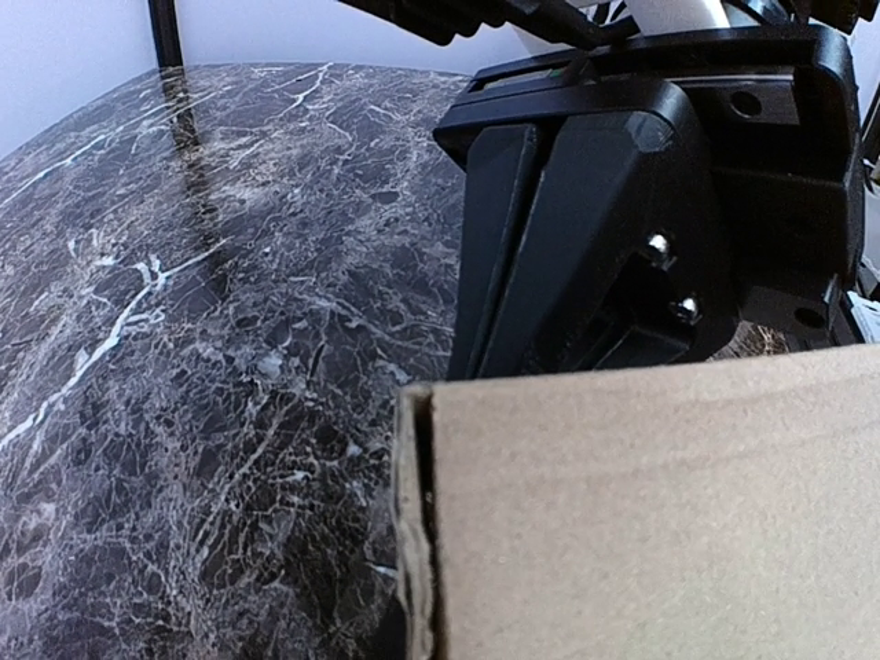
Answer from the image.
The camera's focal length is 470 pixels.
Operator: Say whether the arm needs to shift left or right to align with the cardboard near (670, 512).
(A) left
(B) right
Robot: B
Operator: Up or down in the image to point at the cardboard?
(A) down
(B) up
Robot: B
